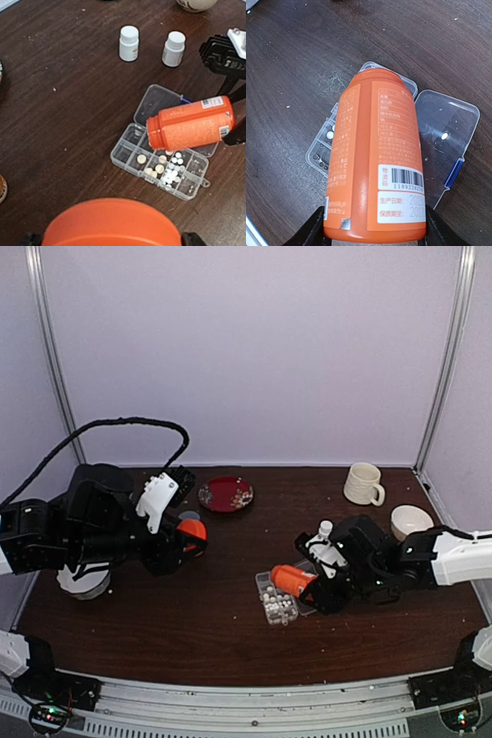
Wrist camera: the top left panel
Q: the uncapped orange bottle at (191,123), width
[inches] No need to be exact. Format: JSON
A: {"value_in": 2}
Q: how big is the uncapped orange bottle at (191,123) lengthwise
[inches] No need to be exact. Format: JSON
A: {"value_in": 4}
Q: Depth of the uncapped orange bottle at (191,123) from the viewer? [inches] No need to be exact. Format: JSON
A: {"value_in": 12}
